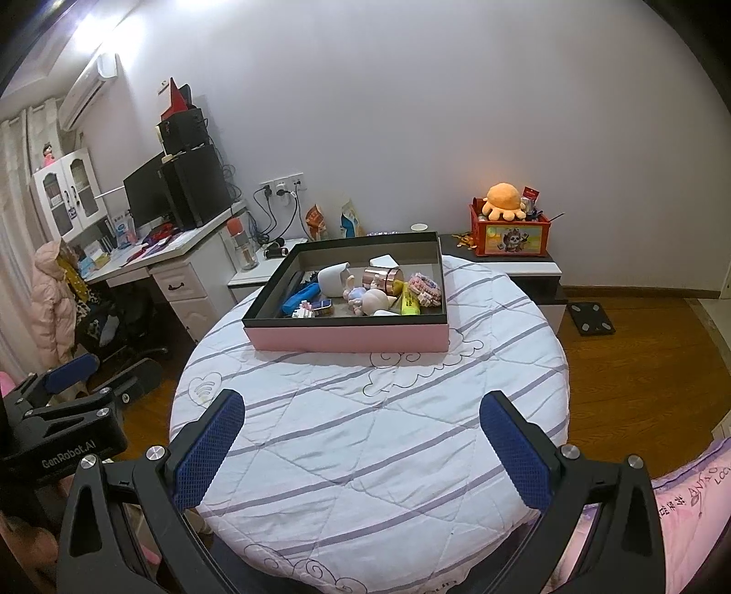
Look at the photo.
Depth estimate for the blue case at (x=299, y=297), please. Use a full sentence.
The depth of the blue case at (x=299, y=297) is 441 mm.
Now find how far the small doll at (x=370, y=299) is from the striped quilted cloth at (x=366, y=434). Use a full sentence.
The actual distance between the striped quilted cloth at (x=366, y=434) and the small doll at (x=370, y=299) is close to 187 mm.
Find the real distance, not the image one, between the yellow highlighter at (x=410, y=302) and the orange plush at (x=503, y=199). Use a full sentence.
Between the yellow highlighter at (x=410, y=302) and the orange plush at (x=503, y=199), the distance is 856 mm.
Given the yellow highlighter at (x=410, y=302) and the black scale at (x=590, y=320), return the one farther from the camera. Use a full sentence.
Of the yellow highlighter at (x=410, y=302) and the black scale at (x=590, y=320), the more distant from the viewpoint is the black scale.
Work out how far the white cup at (x=332, y=278) is from the camera's viewpoint. Use a full sentence.
The white cup at (x=332, y=278) has a depth from the camera of 447 mm.
distance from camera to the rose-gold tin at (x=383, y=278)? Use a full sentence.
The distance between the lens and the rose-gold tin at (x=383, y=278) is 415 mm.
I need to know which of the orange plush at (x=503, y=199) and the spot at (x=380, y=272) is farther from the camera. Use a full sentence.
Given the orange plush at (x=503, y=199) and the spot at (x=380, y=272), the farther one from the lens is the orange plush at (x=503, y=199).
Who's closer to the camera, the small doll at (x=370, y=299) or the striped quilted cloth at (x=366, y=434)? Use a full sentence.
Looking at the small doll at (x=370, y=299) and the striped quilted cloth at (x=366, y=434), what sits nearer the lens is the striped quilted cloth.
